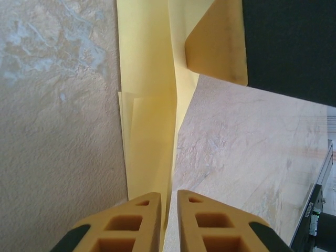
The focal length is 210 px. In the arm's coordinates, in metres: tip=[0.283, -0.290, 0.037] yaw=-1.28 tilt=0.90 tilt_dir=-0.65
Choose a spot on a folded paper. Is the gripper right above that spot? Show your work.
Folded paper: pixel (149, 105)
Where the gripper would land: (142, 190)
Error right in the image ~ 0.004 m
Error up in the image ~ 0.045 m
Image right, in the arm's axes = (cos(yaw), sin(yaw)) = (cos(-1.28), sin(-1.28)) = (0.287, -0.958)
Image up, in the arm's axes = (-sin(yaw), cos(yaw)) = (0.958, 0.287)
Move = error right * image right + error up * image up = 0.004 * (0.287, -0.958) + 0.045 * (0.958, 0.287) = (0.044, 0.009) m
Goal = tip + move = (0.283, -0.290) + (0.044, 0.009) = (0.327, -0.281) m
Distance to move = sqrt(0.044**2 + 0.009**2) = 0.045 m
Lined up (within 0.02 m)? 0.045 >= 0.02, so no
